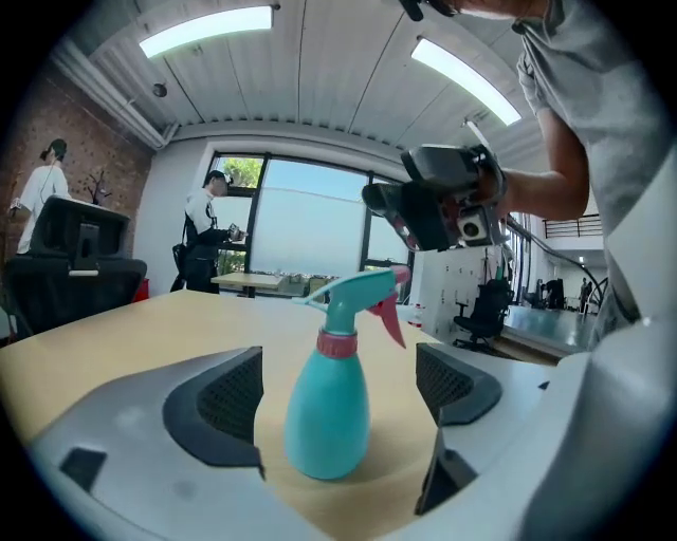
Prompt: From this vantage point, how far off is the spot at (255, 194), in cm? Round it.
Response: 216 centimetres

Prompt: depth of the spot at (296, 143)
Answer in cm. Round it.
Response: 196 centimetres

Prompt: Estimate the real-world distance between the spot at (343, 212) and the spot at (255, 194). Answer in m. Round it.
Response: 1.43 metres

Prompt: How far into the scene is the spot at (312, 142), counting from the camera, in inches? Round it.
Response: 79 inches

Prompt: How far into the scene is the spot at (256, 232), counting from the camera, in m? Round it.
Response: 2.25 metres

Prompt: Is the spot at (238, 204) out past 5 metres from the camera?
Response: no

